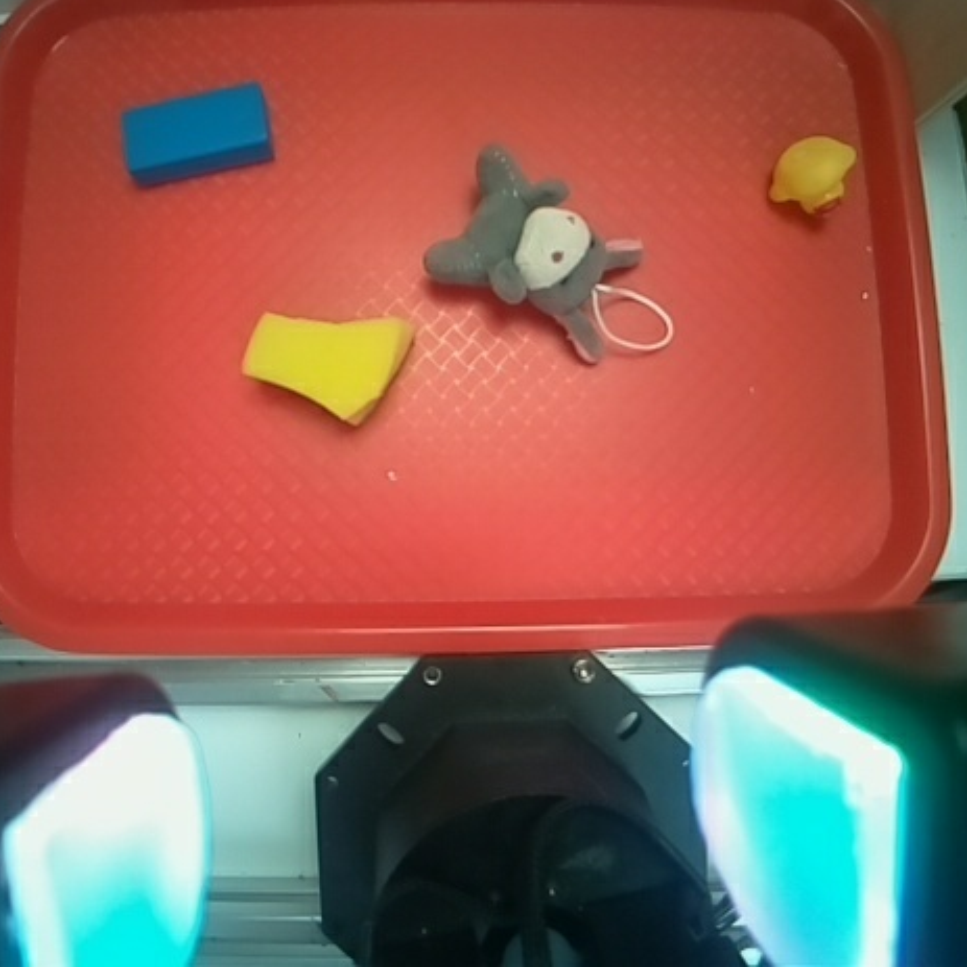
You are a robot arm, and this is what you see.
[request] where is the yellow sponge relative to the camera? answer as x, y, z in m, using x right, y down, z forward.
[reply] -0.052, -0.046, 0.281
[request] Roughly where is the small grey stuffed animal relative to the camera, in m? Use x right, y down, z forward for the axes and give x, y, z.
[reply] 0.030, -0.092, 0.275
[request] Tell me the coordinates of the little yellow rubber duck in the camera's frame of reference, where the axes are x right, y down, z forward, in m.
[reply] 0.151, -0.128, 0.278
